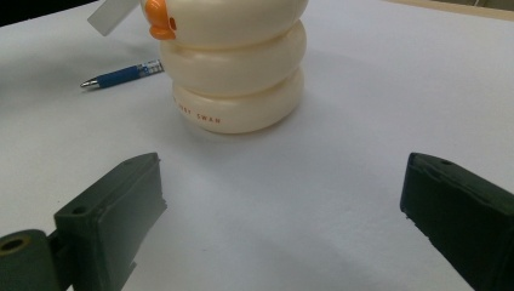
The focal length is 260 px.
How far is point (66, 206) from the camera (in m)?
0.061
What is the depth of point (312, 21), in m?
0.330
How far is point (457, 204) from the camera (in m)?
0.067
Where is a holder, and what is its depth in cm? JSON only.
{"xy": [236, 64], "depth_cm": 14.9}
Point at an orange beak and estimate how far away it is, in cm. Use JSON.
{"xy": [159, 18], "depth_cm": 13.4}
